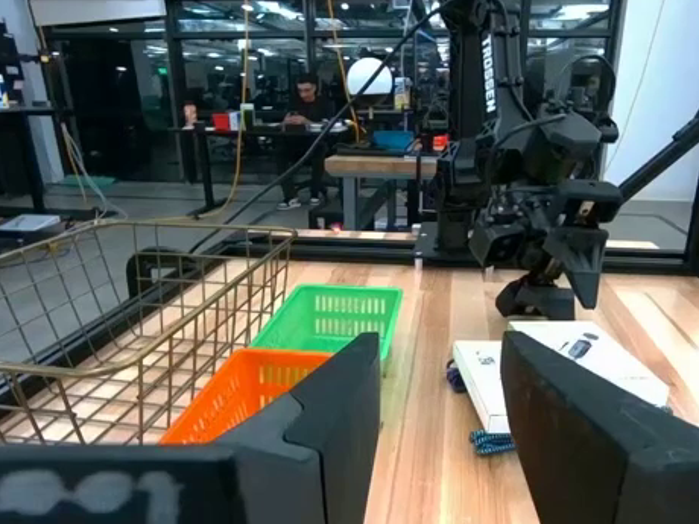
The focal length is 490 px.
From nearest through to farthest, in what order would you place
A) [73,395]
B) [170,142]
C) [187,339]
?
1. [73,395]
2. [187,339]
3. [170,142]

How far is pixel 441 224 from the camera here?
74.7cm

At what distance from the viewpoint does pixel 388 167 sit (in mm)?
2013

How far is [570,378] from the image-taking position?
0.251 ft

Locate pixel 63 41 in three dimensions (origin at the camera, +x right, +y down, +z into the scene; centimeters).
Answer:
(-257.9, -199.9, 475.9)

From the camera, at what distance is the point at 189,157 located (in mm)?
4928

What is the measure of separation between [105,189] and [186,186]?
0.770 m

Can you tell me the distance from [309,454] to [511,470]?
327 mm

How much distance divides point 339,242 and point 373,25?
12.818 ft

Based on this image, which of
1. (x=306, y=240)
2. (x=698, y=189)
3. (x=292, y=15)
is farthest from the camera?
(x=292, y=15)

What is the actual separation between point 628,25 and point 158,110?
4.166 metres

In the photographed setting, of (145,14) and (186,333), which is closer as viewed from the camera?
(186,333)

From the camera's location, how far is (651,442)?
5.6 cm

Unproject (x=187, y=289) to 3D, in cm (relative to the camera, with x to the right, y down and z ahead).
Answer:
(-21.6, 3.7, 69.0)

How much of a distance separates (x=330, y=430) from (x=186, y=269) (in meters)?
0.692

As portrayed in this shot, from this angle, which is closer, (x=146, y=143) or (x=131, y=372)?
(x=131, y=372)

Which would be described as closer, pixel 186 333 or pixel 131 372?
pixel 131 372

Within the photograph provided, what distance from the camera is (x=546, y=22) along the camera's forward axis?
384.8 centimetres

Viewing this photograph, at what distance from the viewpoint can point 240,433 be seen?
0.063 meters

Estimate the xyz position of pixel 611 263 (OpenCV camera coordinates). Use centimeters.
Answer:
(40.1, 0.2, 71.3)

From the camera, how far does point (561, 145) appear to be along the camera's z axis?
1.584 ft

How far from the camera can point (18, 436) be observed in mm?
399

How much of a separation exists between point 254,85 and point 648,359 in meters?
4.371
